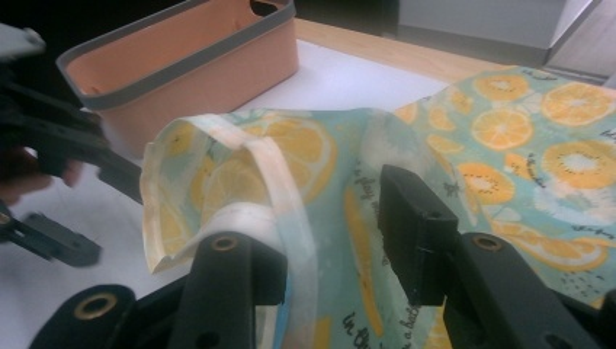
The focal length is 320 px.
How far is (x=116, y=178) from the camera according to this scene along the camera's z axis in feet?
0.739

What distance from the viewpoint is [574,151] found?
0.825ft

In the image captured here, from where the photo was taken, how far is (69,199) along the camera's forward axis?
0.330 metres

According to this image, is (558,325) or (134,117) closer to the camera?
(558,325)

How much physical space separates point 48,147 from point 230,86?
8.23 inches

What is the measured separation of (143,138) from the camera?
341 mm

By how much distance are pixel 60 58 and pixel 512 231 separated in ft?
1.746

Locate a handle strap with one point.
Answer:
[291,218]

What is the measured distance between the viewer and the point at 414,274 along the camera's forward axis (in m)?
0.076

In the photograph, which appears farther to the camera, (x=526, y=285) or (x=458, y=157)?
(x=458, y=157)

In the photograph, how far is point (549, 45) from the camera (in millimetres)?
1354

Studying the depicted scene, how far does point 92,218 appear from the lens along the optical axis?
1.007ft

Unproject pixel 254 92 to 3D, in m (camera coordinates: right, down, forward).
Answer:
(-0.067, -0.105, 0.406)

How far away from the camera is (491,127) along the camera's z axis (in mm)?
290

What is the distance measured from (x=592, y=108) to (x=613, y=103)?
0.044 ft

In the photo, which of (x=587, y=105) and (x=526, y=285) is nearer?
(x=526, y=285)

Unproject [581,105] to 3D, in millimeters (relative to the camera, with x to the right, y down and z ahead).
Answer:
(236, -59, 269)

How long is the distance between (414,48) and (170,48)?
37.8 cm
